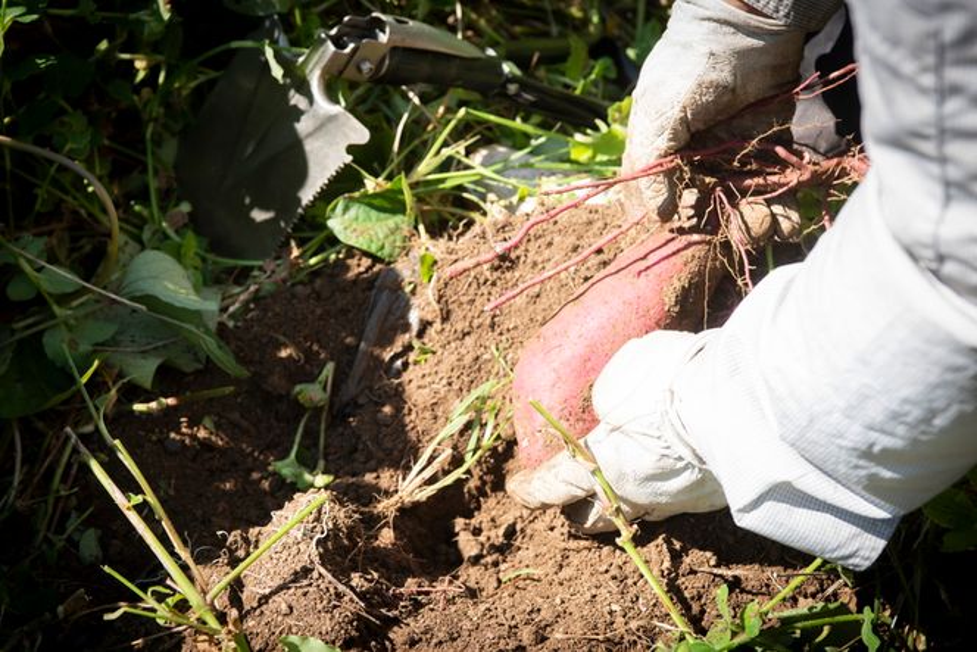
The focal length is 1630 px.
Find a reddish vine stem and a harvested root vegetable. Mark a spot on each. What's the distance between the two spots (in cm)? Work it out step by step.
Reddish vine stem: at (668, 164), depth: about 93.1 cm
Harvested root vegetable: at (604, 328), depth: about 94.4 cm
Gap across the image: about 10.1 cm
Depth gap = 94.4 - 93.1 = 1.3 cm
Distance = sqrt(gap across the image^2 + depth gap^2) = sqrt(10.1^2 + 1.3^2) = 10.2 cm
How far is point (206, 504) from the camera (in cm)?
94.1
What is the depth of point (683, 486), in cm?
86.0
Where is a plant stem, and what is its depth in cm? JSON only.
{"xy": [615, 515], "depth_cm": 88.3}
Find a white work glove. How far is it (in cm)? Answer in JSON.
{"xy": [630, 445], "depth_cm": 86.8}
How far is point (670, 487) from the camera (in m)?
0.865
